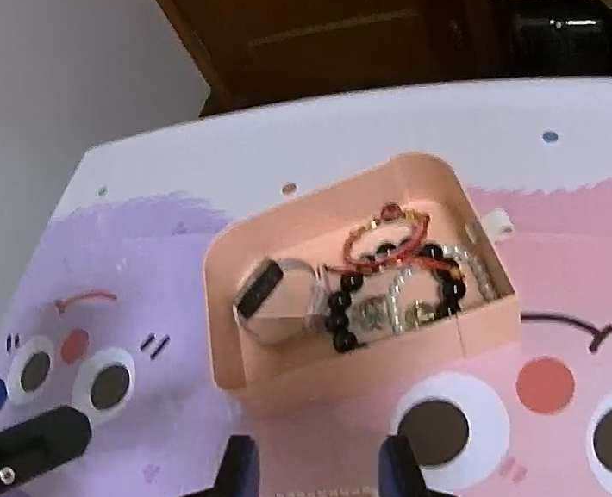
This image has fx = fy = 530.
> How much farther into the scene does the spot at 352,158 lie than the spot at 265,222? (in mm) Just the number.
62
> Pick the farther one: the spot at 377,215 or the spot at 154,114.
spot at 154,114
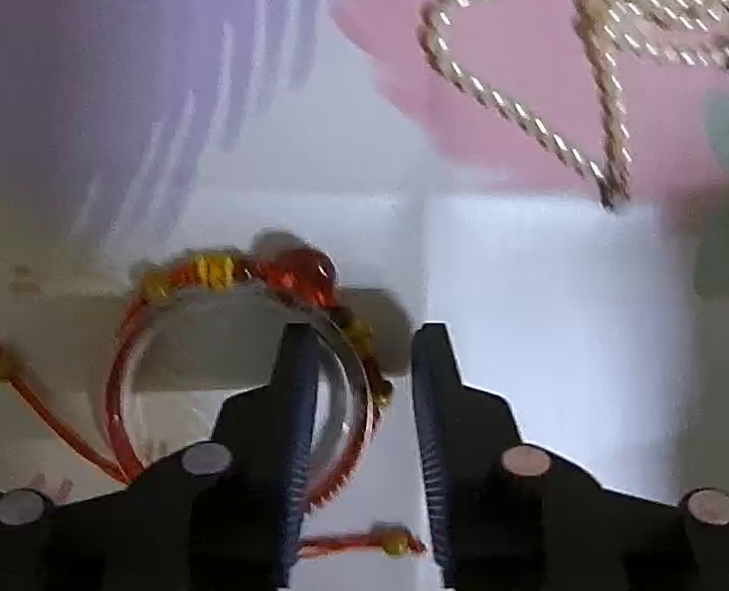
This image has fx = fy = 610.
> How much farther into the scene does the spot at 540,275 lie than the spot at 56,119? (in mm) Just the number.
24
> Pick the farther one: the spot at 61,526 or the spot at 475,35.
spot at 475,35
